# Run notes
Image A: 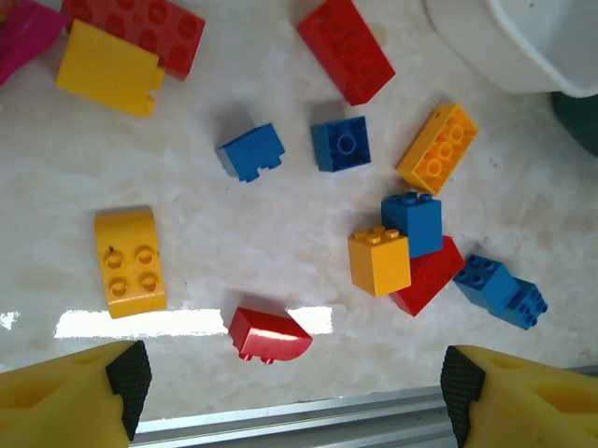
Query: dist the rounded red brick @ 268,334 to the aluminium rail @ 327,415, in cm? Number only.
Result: 13.3
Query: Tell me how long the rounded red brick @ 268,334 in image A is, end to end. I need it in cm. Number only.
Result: 5.5
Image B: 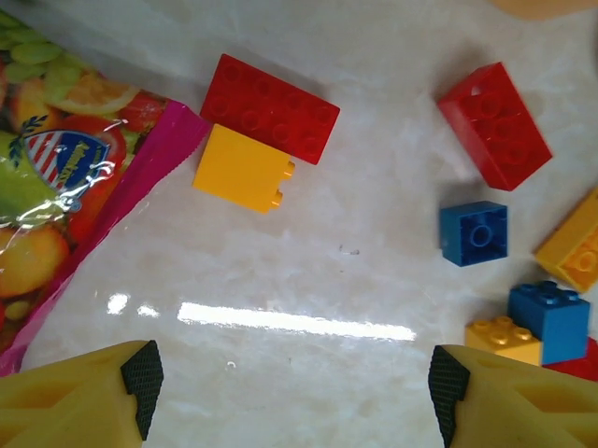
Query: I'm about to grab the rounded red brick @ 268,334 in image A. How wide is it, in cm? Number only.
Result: 3.2
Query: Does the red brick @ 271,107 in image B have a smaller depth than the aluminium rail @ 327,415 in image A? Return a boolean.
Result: true
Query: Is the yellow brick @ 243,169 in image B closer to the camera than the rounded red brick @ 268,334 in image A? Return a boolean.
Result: true
